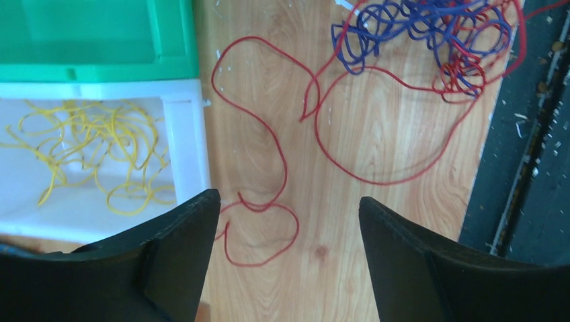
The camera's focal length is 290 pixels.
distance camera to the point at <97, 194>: 28 centimeters
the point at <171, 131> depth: 21 centimeters
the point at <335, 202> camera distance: 26 centimeters
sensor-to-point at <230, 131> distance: 25 centimeters
